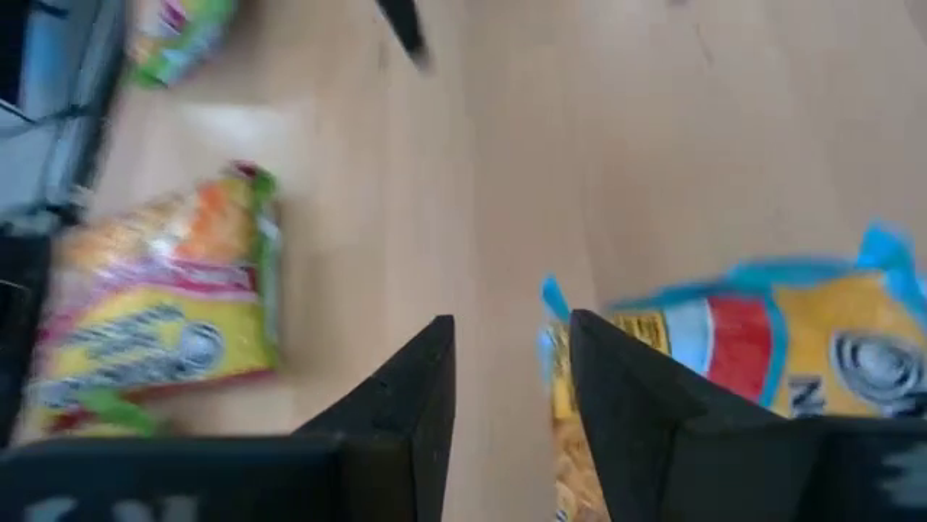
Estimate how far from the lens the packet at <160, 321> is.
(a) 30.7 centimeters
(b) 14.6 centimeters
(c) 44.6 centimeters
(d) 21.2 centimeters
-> d
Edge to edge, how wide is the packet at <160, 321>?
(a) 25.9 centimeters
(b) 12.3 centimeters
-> b
